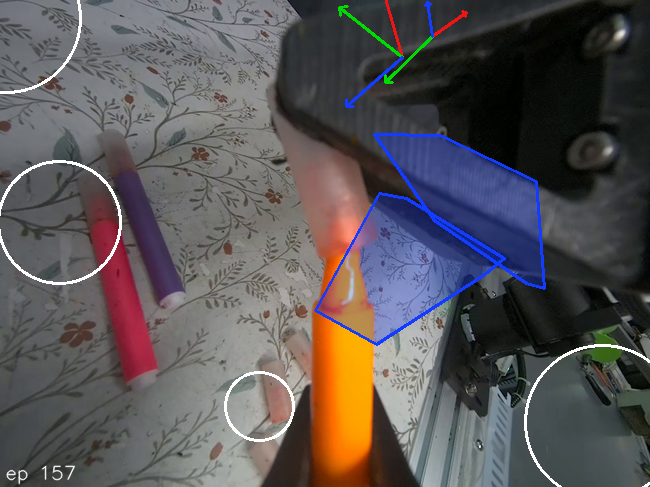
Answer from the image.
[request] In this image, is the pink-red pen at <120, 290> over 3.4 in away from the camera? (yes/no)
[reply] Yes
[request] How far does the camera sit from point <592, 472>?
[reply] 15.1 in
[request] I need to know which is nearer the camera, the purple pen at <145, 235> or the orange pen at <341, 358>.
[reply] The orange pen
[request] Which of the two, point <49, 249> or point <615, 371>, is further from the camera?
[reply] Point <615, 371>
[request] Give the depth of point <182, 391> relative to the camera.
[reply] 6.7 in
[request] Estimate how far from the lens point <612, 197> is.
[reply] 2.0 in
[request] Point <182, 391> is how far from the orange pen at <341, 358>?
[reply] 6.1 in
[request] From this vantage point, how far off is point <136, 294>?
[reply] 6.9 in
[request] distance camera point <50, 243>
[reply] 6.7 in
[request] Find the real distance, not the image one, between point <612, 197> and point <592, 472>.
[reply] 22.7 in
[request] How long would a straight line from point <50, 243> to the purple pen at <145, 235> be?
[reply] 1.9 in
